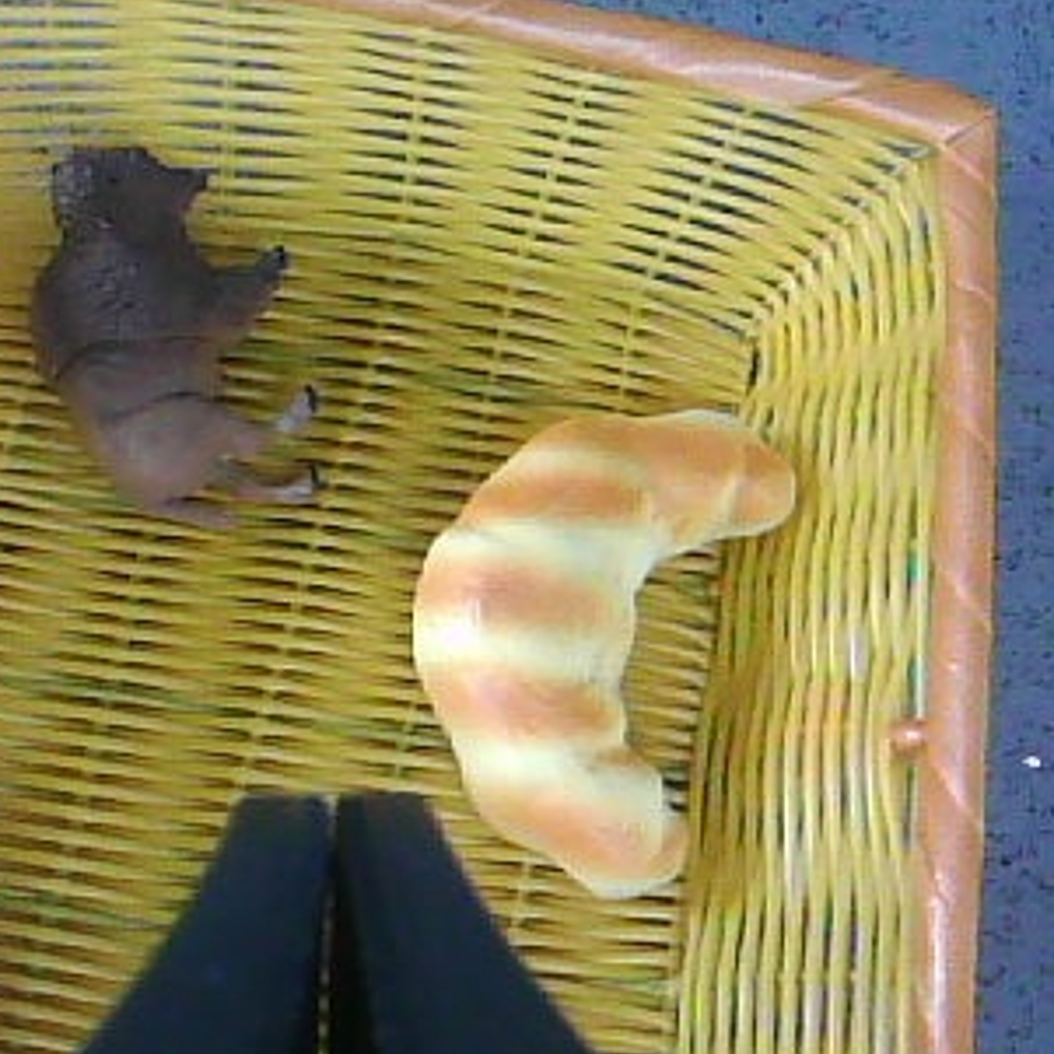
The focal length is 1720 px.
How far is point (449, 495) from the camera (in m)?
0.42
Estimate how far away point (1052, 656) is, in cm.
41.9
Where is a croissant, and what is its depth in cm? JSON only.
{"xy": [523, 628], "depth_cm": 36.5}
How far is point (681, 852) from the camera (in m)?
0.37
